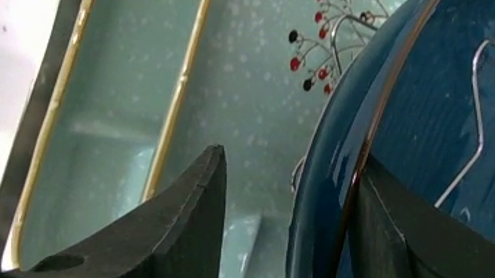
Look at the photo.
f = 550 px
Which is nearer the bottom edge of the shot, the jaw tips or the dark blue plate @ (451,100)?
the jaw tips

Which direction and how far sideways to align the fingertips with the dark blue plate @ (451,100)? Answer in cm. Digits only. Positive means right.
6.1

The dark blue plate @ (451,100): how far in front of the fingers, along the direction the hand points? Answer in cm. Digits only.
4.3

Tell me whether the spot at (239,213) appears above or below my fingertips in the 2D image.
below

